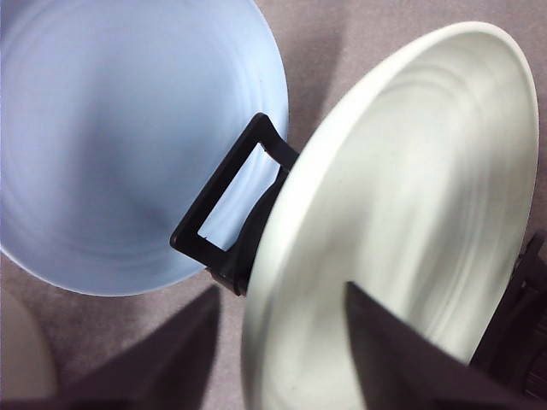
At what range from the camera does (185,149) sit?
264 mm

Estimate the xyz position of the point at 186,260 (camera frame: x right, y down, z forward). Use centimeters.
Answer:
(-6.7, 4.0, 27.4)

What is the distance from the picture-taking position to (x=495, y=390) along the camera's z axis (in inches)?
2.74

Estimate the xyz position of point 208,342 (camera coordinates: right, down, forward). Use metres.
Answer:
(-0.020, 0.038, 0.107)

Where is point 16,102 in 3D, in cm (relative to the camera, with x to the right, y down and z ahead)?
(-12.3, -4.7, 18.0)

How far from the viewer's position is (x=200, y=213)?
0.247 meters

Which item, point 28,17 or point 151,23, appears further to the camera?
point 151,23

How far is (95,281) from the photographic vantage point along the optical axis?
229 mm

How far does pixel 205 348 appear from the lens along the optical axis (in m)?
0.104

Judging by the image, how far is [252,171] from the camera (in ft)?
0.964

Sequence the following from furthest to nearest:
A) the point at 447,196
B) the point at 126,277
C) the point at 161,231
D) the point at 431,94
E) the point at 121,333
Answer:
the point at 121,333
the point at 161,231
the point at 126,277
the point at 447,196
the point at 431,94

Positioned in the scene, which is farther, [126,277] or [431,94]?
[126,277]

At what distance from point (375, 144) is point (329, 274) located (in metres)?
0.050

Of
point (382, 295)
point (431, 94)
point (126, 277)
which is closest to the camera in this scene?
point (431, 94)

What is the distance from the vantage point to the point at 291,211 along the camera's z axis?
100 millimetres

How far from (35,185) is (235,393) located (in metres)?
0.184

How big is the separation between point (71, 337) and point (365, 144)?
303mm

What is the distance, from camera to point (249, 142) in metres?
0.258

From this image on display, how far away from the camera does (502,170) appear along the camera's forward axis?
0.660 feet

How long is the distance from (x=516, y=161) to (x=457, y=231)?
46 mm

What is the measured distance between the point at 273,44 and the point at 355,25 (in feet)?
0.451

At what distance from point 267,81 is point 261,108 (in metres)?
0.019

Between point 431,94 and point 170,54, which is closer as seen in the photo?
point 431,94
